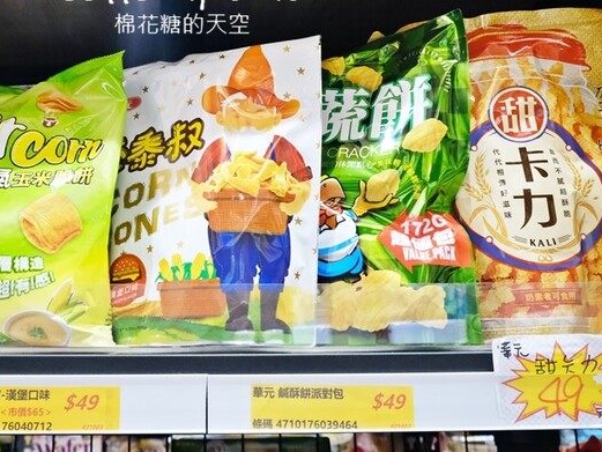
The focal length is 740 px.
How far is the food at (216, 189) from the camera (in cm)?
67.8
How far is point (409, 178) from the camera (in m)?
0.650
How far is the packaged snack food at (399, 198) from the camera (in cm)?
68.8
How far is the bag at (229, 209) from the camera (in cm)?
67.8
